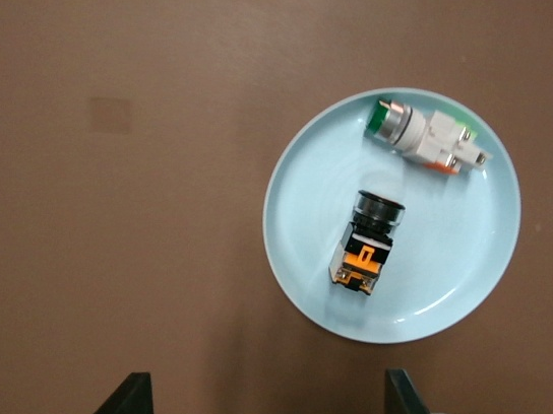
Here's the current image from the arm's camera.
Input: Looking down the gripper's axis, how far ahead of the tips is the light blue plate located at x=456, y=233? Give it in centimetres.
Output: I'd say 13.6cm.
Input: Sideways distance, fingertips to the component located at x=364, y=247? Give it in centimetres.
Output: 5.6cm to the right or so.
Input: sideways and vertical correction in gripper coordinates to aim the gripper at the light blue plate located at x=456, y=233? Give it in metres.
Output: To center the light blue plate located at x=456, y=233 on the tool axis, the gripper moves 0.131m to the right and 0.048m up.
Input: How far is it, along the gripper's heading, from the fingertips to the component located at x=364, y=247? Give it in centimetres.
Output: Still 10.2cm.
